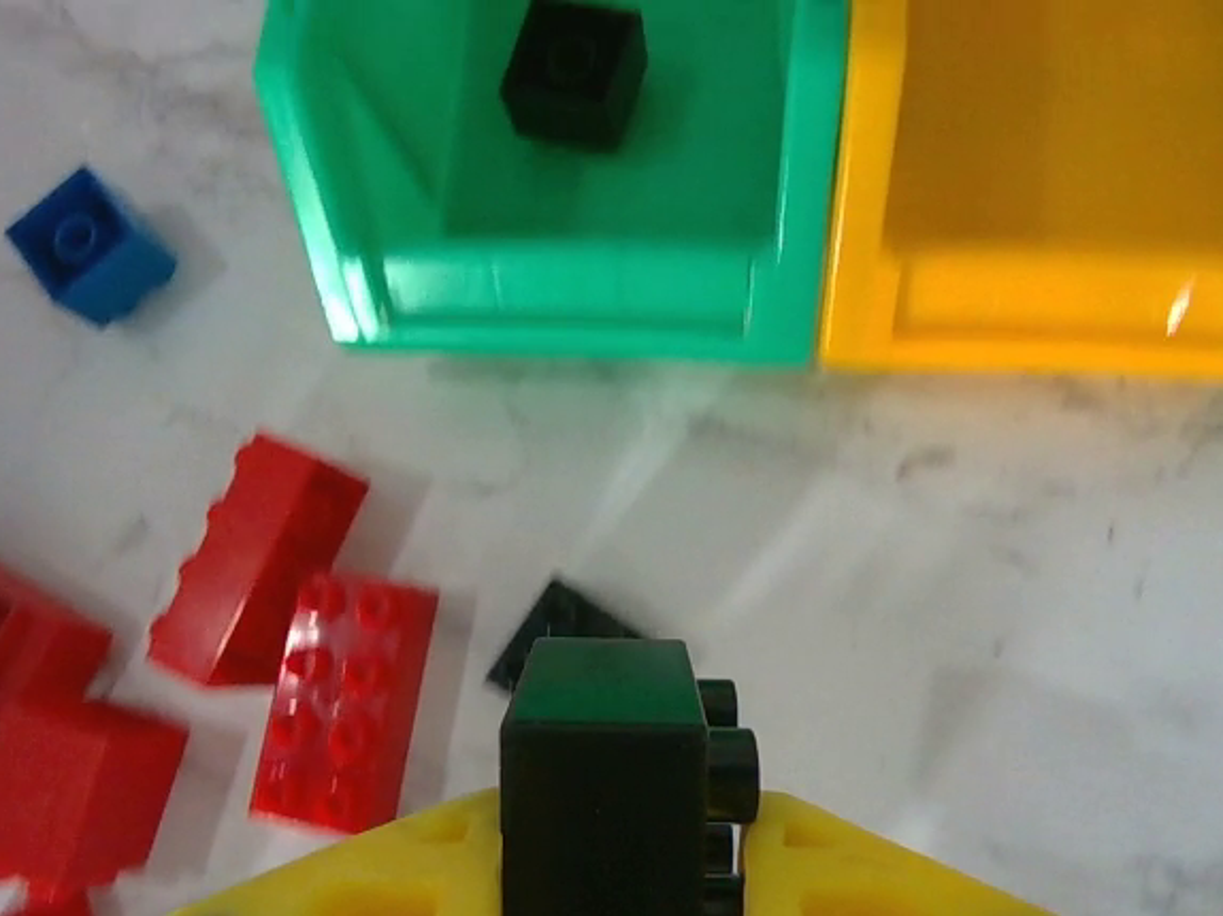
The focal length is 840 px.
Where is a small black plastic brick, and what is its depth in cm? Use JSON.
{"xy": [578, 64], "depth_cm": 22.2}
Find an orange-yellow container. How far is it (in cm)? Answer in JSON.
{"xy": [1070, 171], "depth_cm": 22.1}
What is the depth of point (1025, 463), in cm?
21.3
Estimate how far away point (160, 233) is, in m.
0.263
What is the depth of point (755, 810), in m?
0.082
